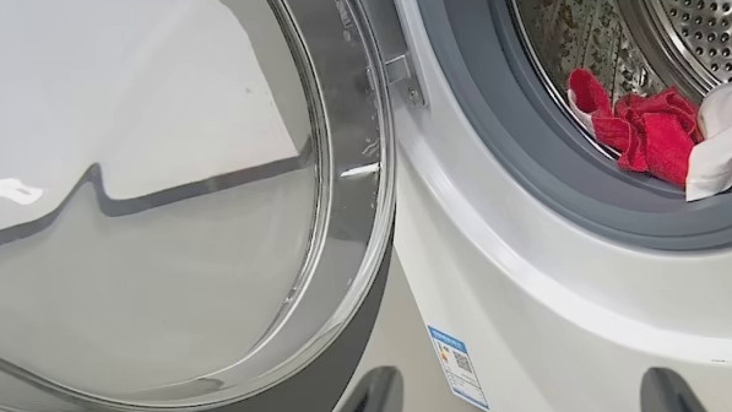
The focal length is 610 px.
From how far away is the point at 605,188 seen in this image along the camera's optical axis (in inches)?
17.20

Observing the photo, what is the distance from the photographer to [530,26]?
1.679 feet

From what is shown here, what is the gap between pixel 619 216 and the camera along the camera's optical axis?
1.332 feet

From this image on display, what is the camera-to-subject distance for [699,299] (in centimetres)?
37.2

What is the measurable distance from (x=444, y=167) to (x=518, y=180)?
0.284 feet

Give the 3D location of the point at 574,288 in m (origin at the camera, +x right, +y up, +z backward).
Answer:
(0.171, -0.068, -0.473)

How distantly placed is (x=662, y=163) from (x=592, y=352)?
0.540 feet

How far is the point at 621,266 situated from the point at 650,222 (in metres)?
0.053

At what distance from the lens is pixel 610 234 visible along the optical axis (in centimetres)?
41.9

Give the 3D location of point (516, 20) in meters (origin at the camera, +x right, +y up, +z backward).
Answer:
(0.123, 0.152, -0.498)

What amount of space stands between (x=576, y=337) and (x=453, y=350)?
23.2cm

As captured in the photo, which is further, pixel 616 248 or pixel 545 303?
pixel 545 303

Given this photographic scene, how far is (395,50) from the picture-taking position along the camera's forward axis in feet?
1.645

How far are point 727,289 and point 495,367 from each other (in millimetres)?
313

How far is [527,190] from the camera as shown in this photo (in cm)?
47.3

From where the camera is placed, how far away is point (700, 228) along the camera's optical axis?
1.137ft

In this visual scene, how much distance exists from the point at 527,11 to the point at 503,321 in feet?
0.919

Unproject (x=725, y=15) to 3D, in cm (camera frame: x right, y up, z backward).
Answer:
(37.2, 20.4, -59.1)

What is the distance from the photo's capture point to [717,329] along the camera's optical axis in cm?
36.6
